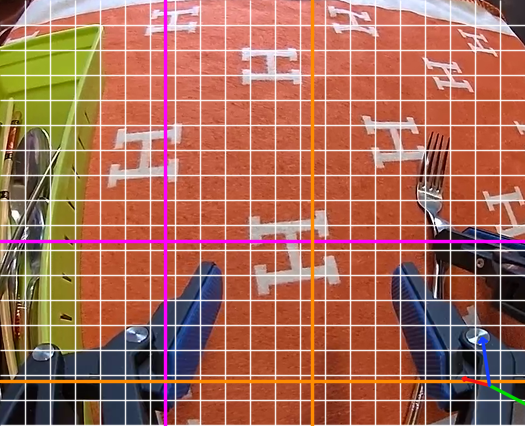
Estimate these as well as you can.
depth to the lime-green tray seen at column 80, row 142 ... 181 mm
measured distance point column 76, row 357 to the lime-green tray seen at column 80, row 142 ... 144 mm
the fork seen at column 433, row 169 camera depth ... 217 mm
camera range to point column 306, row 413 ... 151 mm
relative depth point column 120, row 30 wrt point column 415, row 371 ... 95 mm
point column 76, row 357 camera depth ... 77 mm
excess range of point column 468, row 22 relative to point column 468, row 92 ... 66 mm
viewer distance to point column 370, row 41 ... 275 mm
